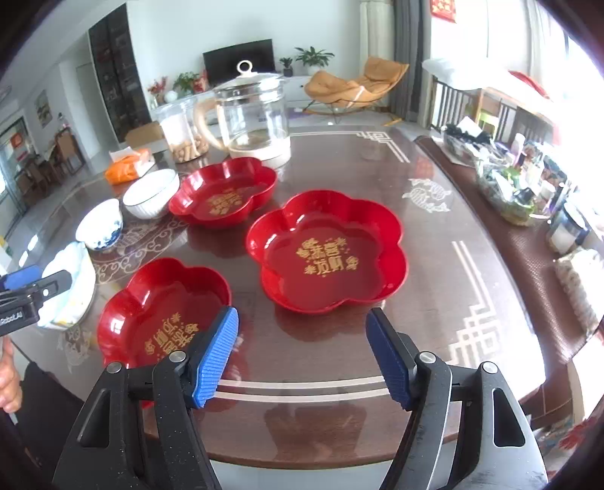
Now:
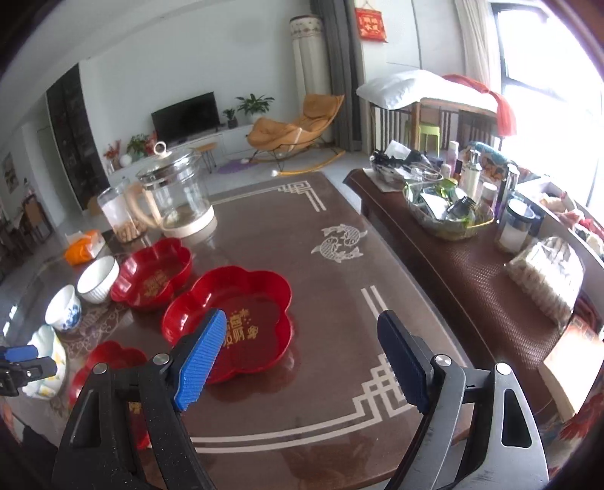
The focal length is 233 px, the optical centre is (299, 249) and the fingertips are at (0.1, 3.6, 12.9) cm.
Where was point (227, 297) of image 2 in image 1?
[320, 224]
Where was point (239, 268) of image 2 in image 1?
[340, 194]
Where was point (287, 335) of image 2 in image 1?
[400, 269]
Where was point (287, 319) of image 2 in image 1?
[400, 252]
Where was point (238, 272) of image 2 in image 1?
[338, 197]
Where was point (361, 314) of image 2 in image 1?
[455, 264]
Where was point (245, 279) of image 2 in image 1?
[346, 207]
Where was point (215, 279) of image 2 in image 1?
[311, 201]
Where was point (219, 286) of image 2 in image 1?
[314, 209]
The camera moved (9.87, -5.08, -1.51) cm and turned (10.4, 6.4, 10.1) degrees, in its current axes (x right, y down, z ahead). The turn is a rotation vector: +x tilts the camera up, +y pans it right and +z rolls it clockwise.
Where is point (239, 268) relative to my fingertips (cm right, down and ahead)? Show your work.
In image 1: (340, 194)
Lens distortion: small
Corrected for the turn = (340, 194) rotated by (-10.4, -6.4, -10.1) degrees = (307, 234)
Disparity in x = 307 - 239 = 68 px
Pixels from centre = 307 - 299 = 8 px
Depth = (focal length * move right - pixels from centre * move ahead) / disparity = (233 * 9.87 - 8 * (-1.51)) / 68 = (2299.71 - (-12.08)) / 68 = 2311.79 / 68 = 34.0 cm
Right of the camera = (x - centre x) * depth / focal length = (239 - 299) * 34.0 / 233 = -8.8 cm
Down from the camera = (y - centre y) * depth / focal length = (268 - 249) * 34.0 / 233 = 2.8 cm
From the fingertips = (right, down, depth) - fingertips = (-8.8, 2.8, 34.0) - (0.1, 3.6, 12.9) = (-8.9, -0.8, 21.1) cm
Between the fingers? no
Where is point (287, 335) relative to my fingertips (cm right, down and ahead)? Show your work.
In image 1: (400, 269)
Lens distortion: too large to triangulate
Estimated depth ≈ 25.1 cm
Right of the camera ≈ -1.3 cm
Down from the camera ≈ 9.8 cm
From the fingertips = (right, down, depth) - fingertips = (-1.3, 9.8, 25.1) - (0.1, 3.6, 12.9) = (-1.4, 6.2, 12.2) cm
Between the fingers? no
